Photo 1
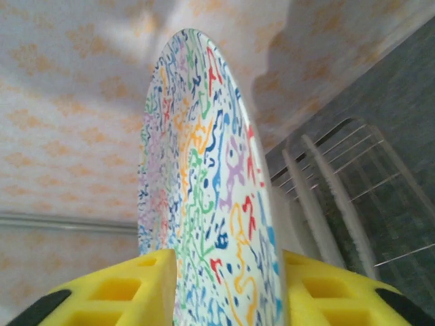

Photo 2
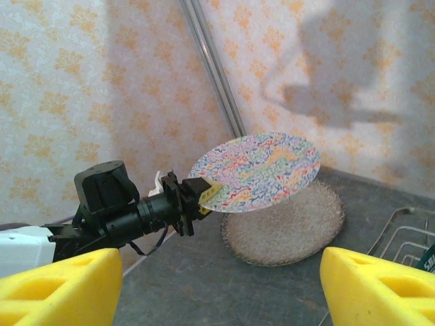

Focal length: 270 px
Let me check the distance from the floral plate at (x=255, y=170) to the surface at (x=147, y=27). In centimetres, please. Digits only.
43.6
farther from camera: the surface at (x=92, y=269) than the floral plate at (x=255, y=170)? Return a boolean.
false
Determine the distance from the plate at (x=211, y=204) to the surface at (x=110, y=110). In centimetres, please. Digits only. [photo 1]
45.1
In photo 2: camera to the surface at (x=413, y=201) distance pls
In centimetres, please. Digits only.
51.5
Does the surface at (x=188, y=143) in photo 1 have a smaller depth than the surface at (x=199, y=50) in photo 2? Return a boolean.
true
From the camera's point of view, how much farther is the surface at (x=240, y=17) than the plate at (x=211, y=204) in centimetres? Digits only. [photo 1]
27.2
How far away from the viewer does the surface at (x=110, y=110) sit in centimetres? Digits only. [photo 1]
50.8
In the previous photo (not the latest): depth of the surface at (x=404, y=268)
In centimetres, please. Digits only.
39.7
